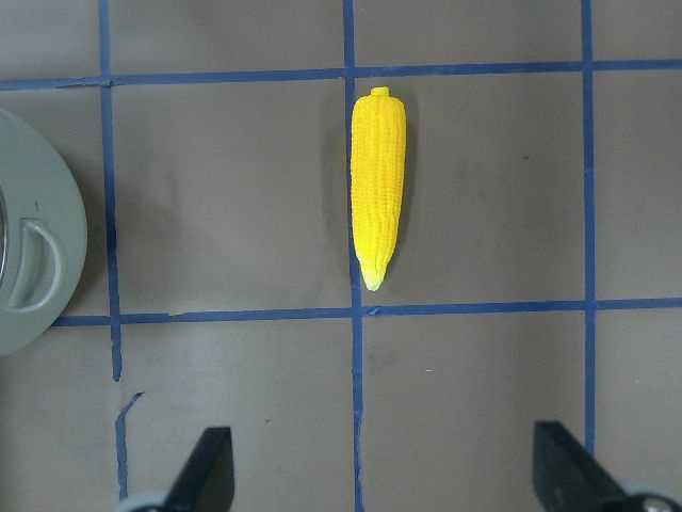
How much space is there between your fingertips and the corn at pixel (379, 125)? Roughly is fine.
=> 33 cm
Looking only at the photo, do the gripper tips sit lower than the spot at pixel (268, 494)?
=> no
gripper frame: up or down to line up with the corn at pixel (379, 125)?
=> up
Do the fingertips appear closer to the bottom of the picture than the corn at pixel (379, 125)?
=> yes
